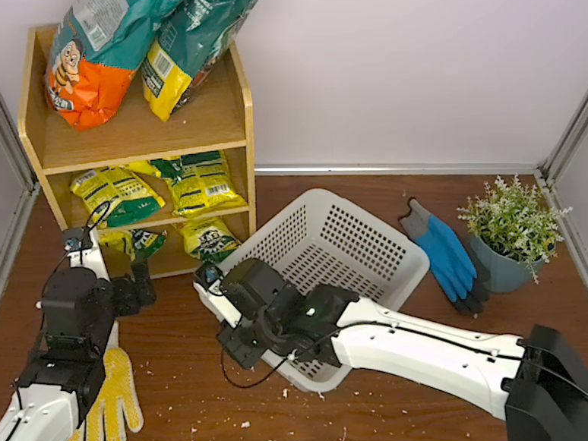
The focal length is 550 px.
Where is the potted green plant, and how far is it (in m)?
(514, 231), 0.914 m
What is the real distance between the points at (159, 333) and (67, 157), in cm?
35.7
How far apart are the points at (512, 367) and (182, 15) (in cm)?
60.0
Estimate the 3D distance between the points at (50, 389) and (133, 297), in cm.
19.8
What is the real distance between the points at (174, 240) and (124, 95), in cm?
34.8
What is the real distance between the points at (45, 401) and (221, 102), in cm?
51.6
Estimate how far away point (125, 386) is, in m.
0.919
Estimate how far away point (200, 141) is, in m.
0.837
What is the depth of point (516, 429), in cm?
46.6
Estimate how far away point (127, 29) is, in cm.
73.3
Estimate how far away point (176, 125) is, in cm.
85.8
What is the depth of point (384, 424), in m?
0.877
